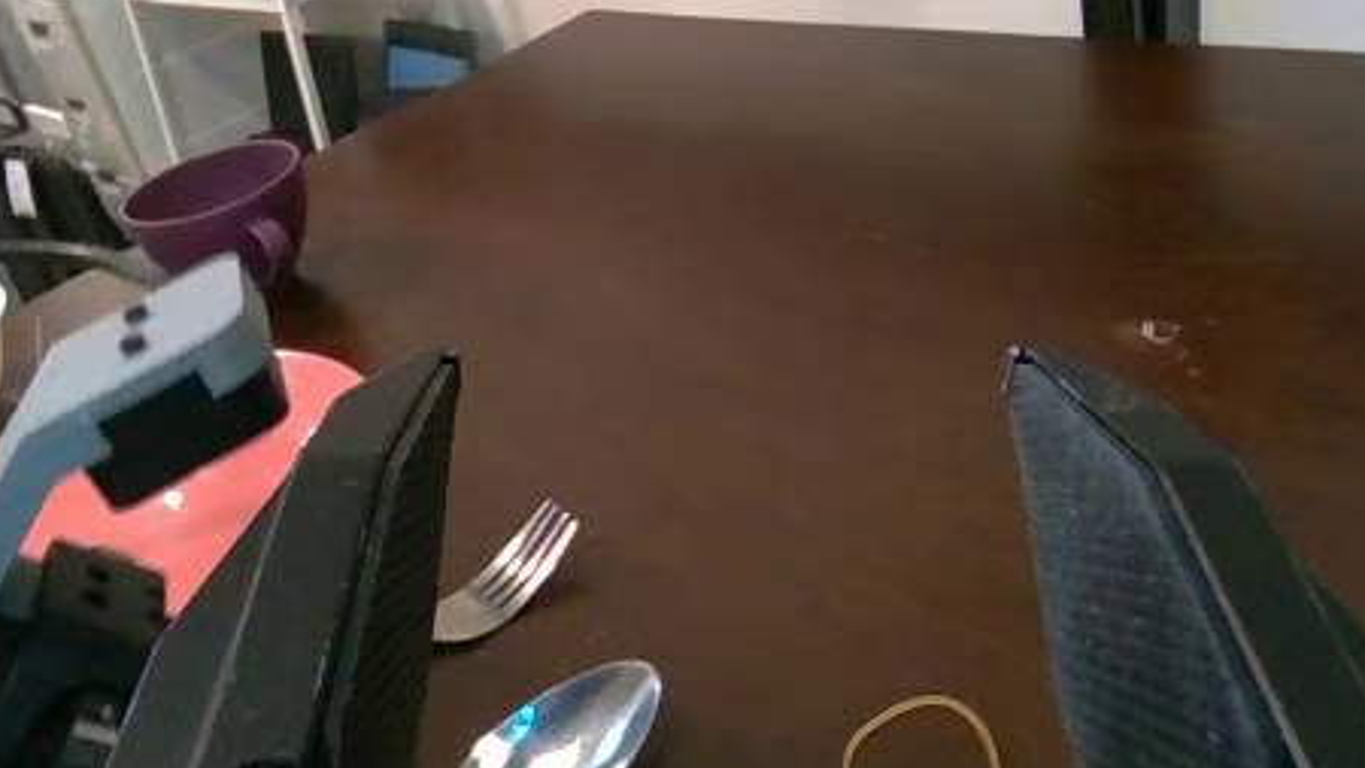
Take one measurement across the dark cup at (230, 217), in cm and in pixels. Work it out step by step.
Real size ~ 9.4 cm
Edge pixels: (125, 217), (304, 217)
Size in the image = 304 - 125 = 179 px
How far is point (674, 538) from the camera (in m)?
0.398
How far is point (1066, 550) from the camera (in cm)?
9.5
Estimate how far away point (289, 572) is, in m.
0.075
